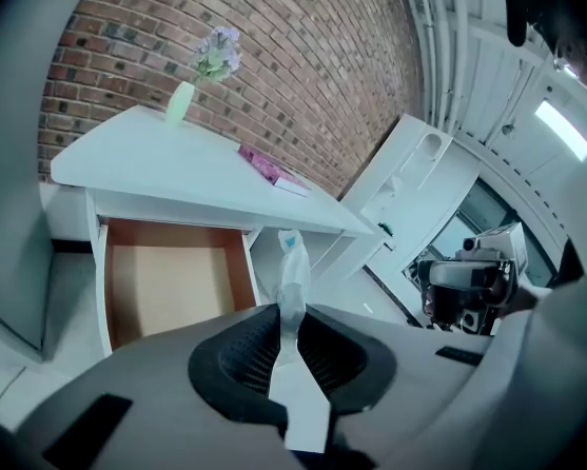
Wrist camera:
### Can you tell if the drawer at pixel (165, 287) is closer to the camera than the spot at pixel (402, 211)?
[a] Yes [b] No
a

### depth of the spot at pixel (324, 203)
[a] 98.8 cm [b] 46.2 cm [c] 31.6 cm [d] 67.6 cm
d

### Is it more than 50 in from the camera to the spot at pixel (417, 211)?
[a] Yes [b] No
a

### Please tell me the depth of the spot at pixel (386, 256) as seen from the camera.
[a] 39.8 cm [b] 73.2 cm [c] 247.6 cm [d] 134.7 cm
c

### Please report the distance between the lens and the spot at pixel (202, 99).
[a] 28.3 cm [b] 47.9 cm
b

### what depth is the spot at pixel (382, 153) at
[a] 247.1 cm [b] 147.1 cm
b

